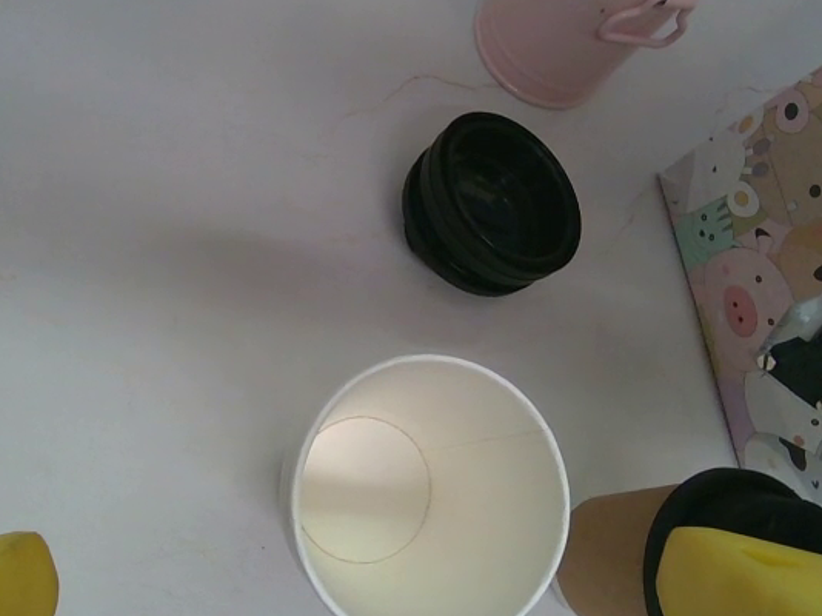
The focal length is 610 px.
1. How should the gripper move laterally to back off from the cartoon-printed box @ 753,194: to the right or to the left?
left
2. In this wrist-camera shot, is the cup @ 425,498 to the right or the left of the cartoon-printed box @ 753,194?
left
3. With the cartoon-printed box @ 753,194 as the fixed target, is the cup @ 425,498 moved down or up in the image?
up
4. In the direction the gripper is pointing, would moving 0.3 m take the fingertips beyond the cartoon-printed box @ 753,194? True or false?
true
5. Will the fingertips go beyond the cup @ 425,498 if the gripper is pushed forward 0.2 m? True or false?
true
